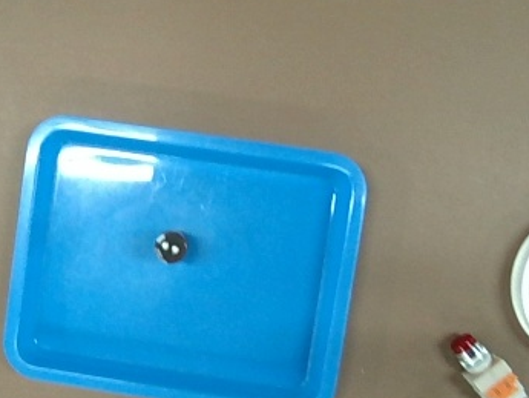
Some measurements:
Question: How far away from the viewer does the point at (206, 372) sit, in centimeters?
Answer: ~60.6 cm

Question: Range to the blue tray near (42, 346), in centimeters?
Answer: ~59.0 cm

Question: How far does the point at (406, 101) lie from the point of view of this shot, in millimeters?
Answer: ~624 mm

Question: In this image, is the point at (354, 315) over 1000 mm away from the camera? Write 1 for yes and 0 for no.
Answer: 0

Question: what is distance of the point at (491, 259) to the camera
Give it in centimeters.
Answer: ~63.0 cm

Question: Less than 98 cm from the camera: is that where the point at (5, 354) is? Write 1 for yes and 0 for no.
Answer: 1

